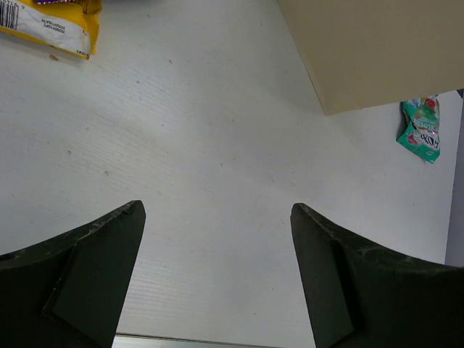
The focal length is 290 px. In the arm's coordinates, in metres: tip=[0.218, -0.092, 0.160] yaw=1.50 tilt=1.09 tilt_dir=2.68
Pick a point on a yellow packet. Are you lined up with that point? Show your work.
Yellow packet: pixel (63, 25)
Spot straight below the gripper: (129, 203)
Gap right in the picture ≈ -0.064 m
Gap up in the picture ≈ 0.140 m
Picture right, in the arm's axes = (cos(yaw), sin(yaw)) = (cos(1.50), sin(1.50)) = (0.071, 0.997)
Picture up, in the arm's axes = (-sin(yaw), cos(yaw)) = (-0.997, 0.071)
Move = gap right × picture right + gap up × picture up = -0.064 × (0.071, 0.997) + 0.140 × (-0.997, 0.071) = (-0.144, -0.054) m
Target = tip + move = (0.218, -0.092) + (-0.144, -0.054) = (0.074, -0.146) m
Length of the move = √((-0.144)² + (-0.054)²) = 0.154 m
Lined up (within 0.02 m)? 0.154 ≥ 0.02, so no
